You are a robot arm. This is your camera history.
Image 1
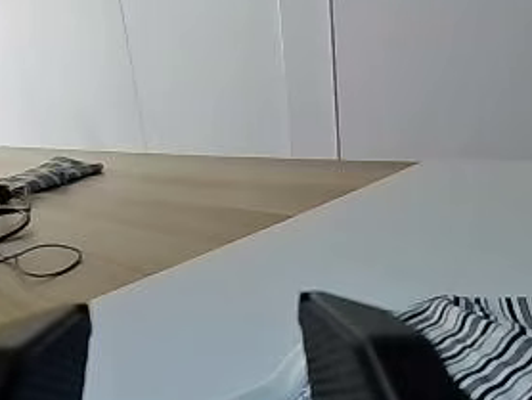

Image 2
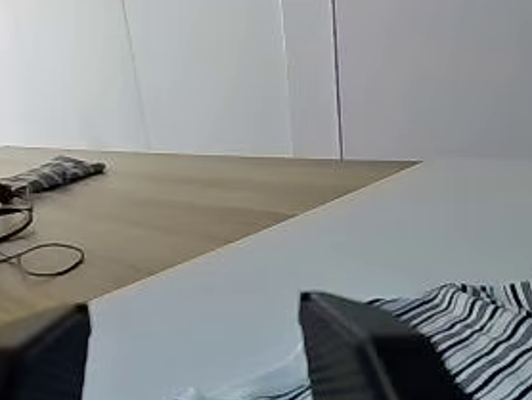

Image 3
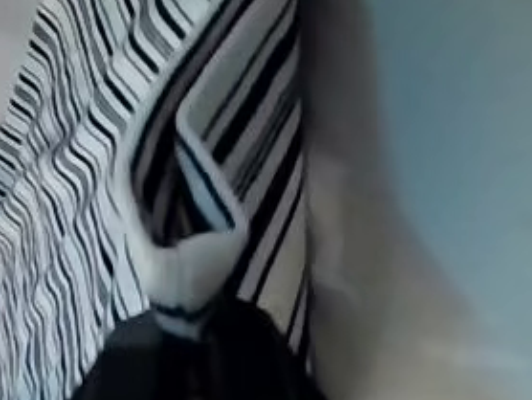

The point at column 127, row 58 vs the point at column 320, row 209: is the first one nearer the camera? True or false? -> false
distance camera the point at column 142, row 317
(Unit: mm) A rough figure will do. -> 79 mm
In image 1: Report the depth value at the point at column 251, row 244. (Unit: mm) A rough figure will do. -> 621 mm
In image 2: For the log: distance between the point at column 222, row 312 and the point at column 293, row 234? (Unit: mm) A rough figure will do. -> 194 mm
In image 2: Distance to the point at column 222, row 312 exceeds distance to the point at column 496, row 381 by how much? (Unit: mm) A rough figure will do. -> 124 mm
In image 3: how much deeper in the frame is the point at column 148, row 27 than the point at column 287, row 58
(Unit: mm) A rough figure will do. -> 72 mm
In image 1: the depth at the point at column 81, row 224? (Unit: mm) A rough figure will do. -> 852 mm
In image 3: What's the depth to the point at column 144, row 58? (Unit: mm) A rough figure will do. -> 199 mm
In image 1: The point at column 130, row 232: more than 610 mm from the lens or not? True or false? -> true
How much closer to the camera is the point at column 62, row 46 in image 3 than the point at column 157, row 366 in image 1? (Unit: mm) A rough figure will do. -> 104 mm
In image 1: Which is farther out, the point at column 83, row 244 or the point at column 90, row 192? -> the point at column 90, row 192
